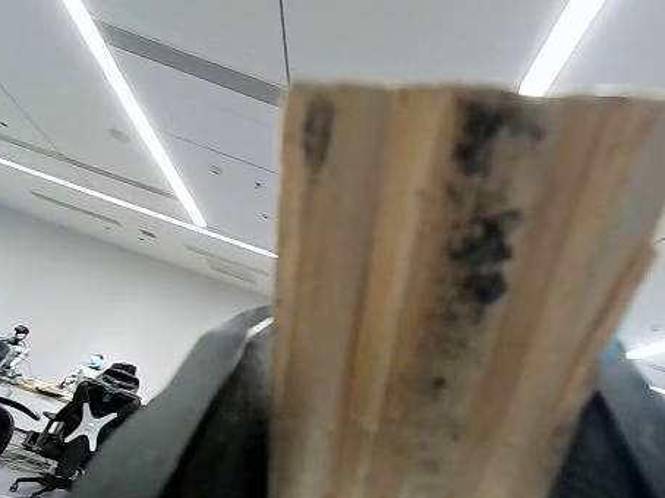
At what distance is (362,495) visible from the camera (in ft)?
0.220

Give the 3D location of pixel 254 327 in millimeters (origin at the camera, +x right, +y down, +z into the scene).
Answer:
(-12, 13, 73)

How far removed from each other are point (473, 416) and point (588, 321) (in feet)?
0.068

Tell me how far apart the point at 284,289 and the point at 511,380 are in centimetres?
3.4

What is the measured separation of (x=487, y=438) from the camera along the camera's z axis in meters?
0.061

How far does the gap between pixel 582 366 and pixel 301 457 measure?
0.142 ft

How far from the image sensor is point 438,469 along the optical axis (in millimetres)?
64

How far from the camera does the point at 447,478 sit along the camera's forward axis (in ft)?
0.211

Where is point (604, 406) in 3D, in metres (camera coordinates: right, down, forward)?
(0.037, 0.021, 0.055)

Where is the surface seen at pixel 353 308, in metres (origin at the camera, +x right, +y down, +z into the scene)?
(0.003, 0.008, 0.060)

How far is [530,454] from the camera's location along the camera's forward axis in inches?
2.41

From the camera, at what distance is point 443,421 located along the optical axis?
61 millimetres

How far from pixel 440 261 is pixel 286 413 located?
32 millimetres

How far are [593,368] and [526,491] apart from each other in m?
0.023

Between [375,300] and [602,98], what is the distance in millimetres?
38

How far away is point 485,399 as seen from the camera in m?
0.059

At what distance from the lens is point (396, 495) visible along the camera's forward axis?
0.066 metres

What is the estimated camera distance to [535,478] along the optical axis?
0.206 ft
